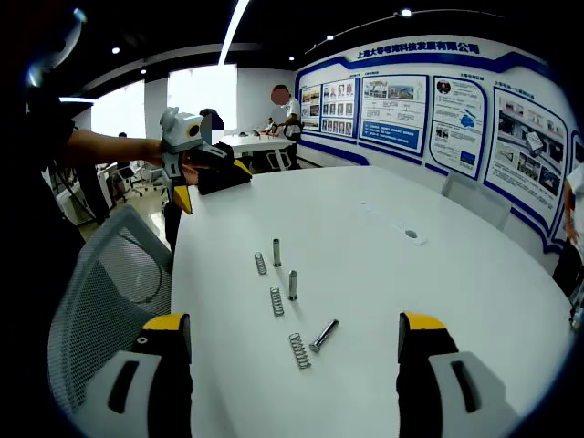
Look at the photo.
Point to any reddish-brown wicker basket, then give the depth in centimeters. No reddish-brown wicker basket in this image.
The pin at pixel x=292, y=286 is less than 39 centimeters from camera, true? Yes.
